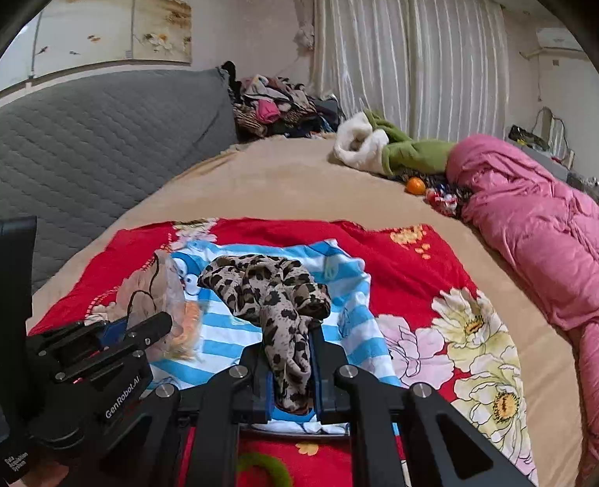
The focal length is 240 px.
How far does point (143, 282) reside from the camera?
17.0 centimetres

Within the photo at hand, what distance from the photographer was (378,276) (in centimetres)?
34.8

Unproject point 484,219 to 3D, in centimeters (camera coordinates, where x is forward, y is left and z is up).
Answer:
(45.5, -44.8, 6.9)

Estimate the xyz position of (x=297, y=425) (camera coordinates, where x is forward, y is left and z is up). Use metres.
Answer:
(0.170, 0.001, -0.161)

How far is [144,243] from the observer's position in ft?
1.539

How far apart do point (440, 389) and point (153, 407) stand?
0.921ft

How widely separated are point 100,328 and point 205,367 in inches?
6.04

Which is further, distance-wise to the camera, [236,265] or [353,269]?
[353,269]

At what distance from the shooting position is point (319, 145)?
126.0cm

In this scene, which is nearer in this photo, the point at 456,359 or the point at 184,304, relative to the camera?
the point at 184,304

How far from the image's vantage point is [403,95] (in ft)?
6.181

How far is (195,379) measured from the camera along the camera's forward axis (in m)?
0.232

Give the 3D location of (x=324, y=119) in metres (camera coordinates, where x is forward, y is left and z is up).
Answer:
(1.786, -0.208, 1.030)

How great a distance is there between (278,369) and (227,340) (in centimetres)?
23.2

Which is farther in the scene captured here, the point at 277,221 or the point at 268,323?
the point at 277,221

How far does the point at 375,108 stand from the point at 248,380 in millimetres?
2514

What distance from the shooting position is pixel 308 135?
63.07 inches

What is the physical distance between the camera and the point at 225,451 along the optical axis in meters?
0.038

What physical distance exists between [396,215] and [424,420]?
0.581 m

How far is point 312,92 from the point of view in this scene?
209.4 centimetres

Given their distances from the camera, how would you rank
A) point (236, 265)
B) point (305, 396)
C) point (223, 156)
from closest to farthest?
1. point (305, 396)
2. point (236, 265)
3. point (223, 156)

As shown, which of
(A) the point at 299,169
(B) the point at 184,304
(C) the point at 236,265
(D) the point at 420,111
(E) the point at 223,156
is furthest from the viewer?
(D) the point at 420,111

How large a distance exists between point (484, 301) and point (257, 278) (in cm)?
34.9
